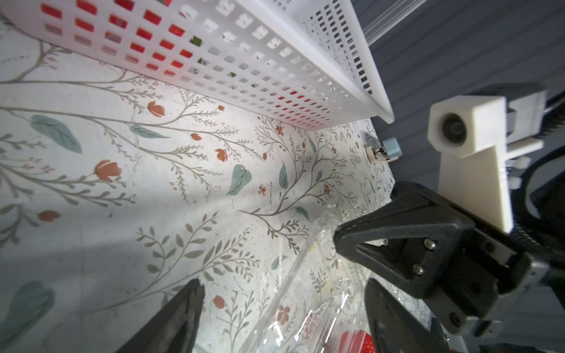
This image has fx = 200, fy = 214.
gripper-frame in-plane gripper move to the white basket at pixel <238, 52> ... 0.026 metres to the left; 0.097 metres up
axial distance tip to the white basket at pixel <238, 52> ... 0.074 metres
